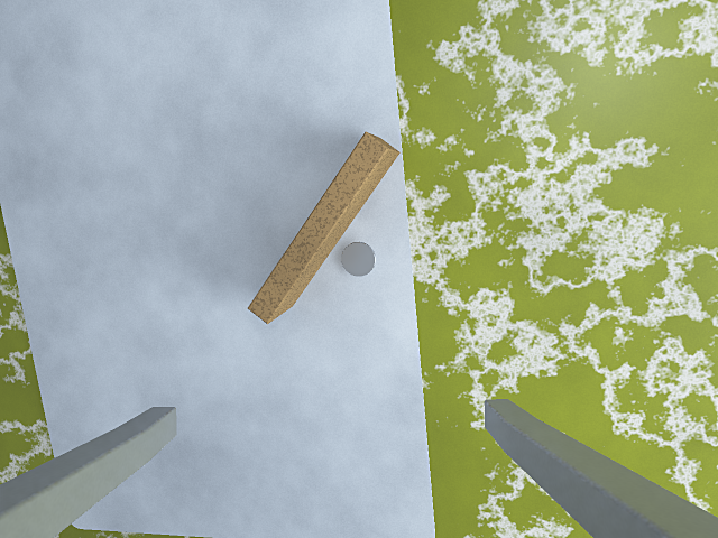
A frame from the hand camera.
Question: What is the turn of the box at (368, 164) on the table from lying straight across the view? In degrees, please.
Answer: 55

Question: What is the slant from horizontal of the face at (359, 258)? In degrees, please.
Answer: 0

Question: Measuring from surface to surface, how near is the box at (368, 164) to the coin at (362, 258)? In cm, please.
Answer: 0.5

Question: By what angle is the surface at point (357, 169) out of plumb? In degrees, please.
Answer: 90

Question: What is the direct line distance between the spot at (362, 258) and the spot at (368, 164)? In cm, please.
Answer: 6.3

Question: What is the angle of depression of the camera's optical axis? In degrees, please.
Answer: 74

